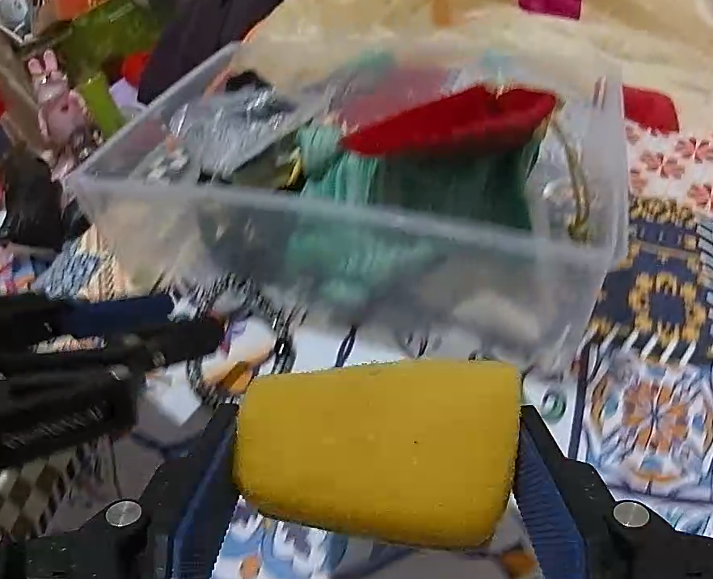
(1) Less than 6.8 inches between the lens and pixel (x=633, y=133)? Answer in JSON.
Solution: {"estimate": false}
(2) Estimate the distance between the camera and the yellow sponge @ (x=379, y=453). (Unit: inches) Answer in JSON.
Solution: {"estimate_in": 3.7}
